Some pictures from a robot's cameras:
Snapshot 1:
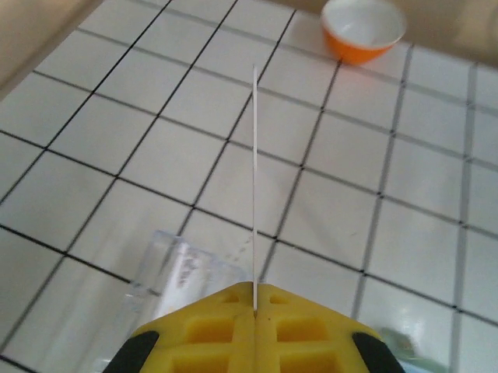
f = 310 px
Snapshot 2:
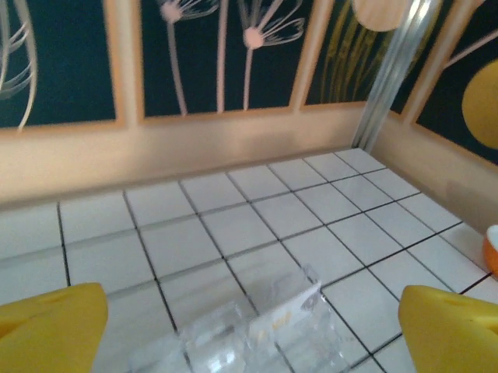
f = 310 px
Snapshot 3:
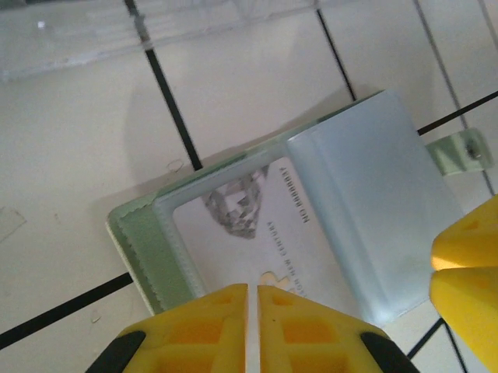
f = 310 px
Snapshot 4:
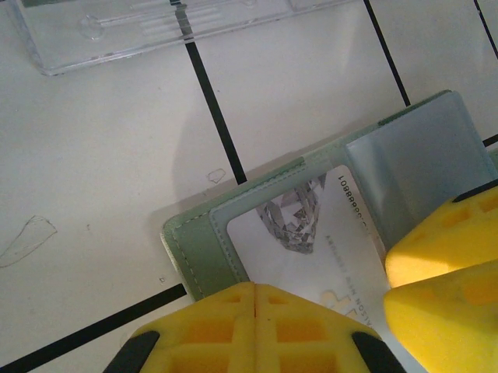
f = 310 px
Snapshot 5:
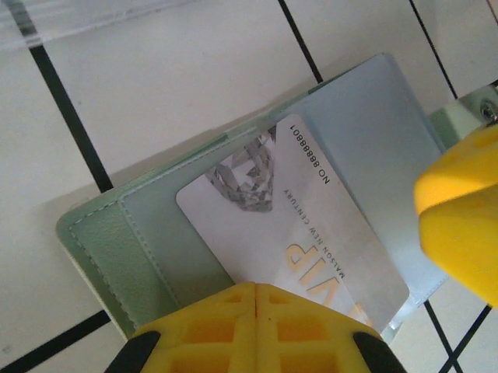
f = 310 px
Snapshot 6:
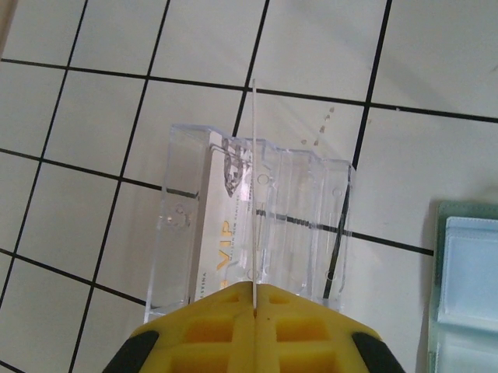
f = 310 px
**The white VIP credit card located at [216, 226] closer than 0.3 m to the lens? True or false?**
true

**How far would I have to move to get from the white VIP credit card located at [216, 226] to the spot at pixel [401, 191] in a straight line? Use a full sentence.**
distance from the white VIP credit card located at [216, 226] to the spot at pixel [401, 191] is roughly 0.143 m

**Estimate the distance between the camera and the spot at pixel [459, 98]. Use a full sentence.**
The distance between the lens and the spot at pixel [459, 98] is 0.219 m.

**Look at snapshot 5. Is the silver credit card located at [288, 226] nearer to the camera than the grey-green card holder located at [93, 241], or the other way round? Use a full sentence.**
Measured from the camera, the closer of the grey-green card holder located at [93, 241] and the silver credit card located at [288, 226] is the grey-green card holder.

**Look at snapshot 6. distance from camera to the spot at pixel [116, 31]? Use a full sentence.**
The camera is separated from the spot at pixel [116, 31] by 0.308 m.

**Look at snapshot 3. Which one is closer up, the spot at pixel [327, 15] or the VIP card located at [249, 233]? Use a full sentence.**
In the comparison between the spot at pixel [327, 15] and the VIP card located at [249, 233], the closer to the camera is the VIP card located at [249, 233].

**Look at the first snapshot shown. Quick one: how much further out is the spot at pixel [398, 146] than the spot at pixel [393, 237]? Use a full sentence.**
Subtracting the depth of the spot at pixel [393, 237] from that of the spot at pixel [398, 146] gives 0.058 m.

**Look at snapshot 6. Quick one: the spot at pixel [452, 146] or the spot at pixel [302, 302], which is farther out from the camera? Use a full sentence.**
Of the pair the spot at pixel [302, 302] and the spot at pixel [452, 146], the one farther out is the spot at pixel [452, 146].

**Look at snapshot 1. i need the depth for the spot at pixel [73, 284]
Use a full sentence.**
The spot at pixel [73, 284] has a depth from the camera of 0.307 m.

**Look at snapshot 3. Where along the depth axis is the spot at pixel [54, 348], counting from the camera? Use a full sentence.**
The z-distance from the camera to the spot at pixel [54, 348] is 0.090 m.

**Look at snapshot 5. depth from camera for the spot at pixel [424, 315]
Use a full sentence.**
The depth at the spot at pixel [424, 315] is 0.137 m.

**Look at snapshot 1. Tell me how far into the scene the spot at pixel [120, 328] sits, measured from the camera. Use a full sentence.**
The camera is separated from the spot at pixel [120, 328] by 0.291 m.

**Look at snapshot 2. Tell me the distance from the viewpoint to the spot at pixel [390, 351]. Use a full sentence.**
The spot at pixel [390, 351] is at a depth of 0.376 m.

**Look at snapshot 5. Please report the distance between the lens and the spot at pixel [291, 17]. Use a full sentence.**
The estimated depth of the spot at pixel [291, 17] from the camera is 0.137 m.

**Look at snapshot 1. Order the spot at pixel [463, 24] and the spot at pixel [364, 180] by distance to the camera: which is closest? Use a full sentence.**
Of the spot at pixel [463, 24] and the spot at pixel [364, 180], the lower depth value goes to the spot at pixel [364, 180].

